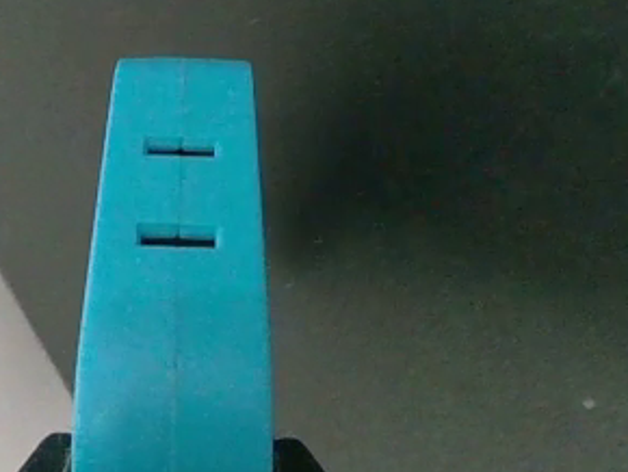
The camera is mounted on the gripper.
So which is further, the spot at [486, 180] or the spot at [63, 55]? -> The spot at [63, 55].
Give me the range from the camera to the spot at [447, 418]. [millimetres] -> Around 135 mm.
Distance of the spot at [566, 405] from camera < 80 mm? (Y/N) -> N.
So how far away from us is the spot at [468, 195] in this picture in millimetres? -> Around 115 mm.
How far back from the lens is the spot at [245, 122] in millimetres? -> Around 98 mm.
In the actual world, the spot at [63, 55] is how far from the spot at [468, 195] in millimetres? -> Around 91 mm.
how far away is the spot at [486, 180] from the spot at [131, 260]
[millimetres] -> Around 50 mm.
